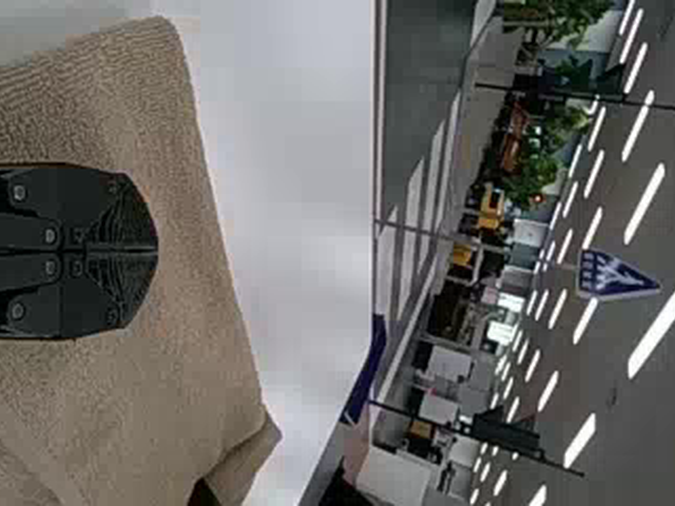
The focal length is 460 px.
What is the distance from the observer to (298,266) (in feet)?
1.572

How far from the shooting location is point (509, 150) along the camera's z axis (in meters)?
9.664

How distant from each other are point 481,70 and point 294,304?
23.818ft

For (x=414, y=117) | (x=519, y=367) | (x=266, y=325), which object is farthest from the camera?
(x=519, y=367)

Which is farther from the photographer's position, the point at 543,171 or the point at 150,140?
the point at 543,171

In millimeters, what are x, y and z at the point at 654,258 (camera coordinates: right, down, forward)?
(3518, 58, 5254)

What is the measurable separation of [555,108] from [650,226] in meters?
4.808

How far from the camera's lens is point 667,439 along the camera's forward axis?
4088 mm

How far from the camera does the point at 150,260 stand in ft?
0.584

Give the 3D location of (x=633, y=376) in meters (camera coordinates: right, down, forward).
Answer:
(3.097, 1.295, 4.947)

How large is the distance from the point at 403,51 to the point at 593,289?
2108 mm

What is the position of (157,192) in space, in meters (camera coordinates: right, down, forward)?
(-0.091, -0.030, 0.225)

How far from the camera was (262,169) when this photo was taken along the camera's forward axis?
364 millimetres

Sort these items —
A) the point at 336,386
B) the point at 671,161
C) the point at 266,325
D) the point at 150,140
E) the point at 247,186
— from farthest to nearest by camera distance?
the point at 671,161 → the point at 336,386 → the point at 266,325 → the point at 247,186 → the point at 150,140

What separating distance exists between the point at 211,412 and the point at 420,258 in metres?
5.912

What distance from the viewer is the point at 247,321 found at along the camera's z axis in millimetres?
402

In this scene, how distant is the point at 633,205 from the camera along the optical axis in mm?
6345

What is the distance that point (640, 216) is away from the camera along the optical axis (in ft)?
19.698

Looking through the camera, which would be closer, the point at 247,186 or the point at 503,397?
the point at 247,186

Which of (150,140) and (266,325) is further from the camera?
(266,325)

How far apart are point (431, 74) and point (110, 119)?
4.488 meters

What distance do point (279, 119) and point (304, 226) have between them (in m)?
0.131

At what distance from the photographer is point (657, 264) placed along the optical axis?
16.972 feet
